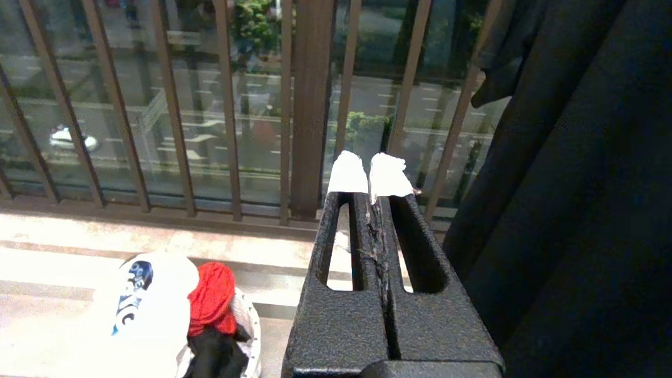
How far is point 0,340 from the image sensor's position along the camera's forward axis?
113.0cm

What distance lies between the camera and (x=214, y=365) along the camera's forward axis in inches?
30.39

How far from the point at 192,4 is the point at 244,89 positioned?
197 millimetres

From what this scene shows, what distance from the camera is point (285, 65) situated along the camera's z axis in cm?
81.2

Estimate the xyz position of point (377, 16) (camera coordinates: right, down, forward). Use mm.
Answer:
(77, -328, 763)

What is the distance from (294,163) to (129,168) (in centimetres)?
47.4

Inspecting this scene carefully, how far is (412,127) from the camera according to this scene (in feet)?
3.051

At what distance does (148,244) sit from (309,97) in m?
0.620

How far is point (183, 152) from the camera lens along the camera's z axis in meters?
1.030

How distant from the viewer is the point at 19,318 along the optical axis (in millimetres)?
1182

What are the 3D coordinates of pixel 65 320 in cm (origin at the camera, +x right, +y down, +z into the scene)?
(-80.3, 39.1, 118.3)

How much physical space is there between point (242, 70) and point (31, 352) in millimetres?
995

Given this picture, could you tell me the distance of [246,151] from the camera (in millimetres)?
1009

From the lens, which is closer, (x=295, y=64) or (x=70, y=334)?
(x=295, y=64)

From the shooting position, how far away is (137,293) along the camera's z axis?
0.783 meters

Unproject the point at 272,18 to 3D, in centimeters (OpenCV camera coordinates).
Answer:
(-12.8, -33.7, 79.0)

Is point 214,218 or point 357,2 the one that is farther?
point 214,218

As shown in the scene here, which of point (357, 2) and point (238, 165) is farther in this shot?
point (238, 165)

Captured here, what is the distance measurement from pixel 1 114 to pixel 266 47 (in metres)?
0.724

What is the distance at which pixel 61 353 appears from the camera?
1.113 meters

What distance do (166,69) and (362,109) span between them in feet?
1.449
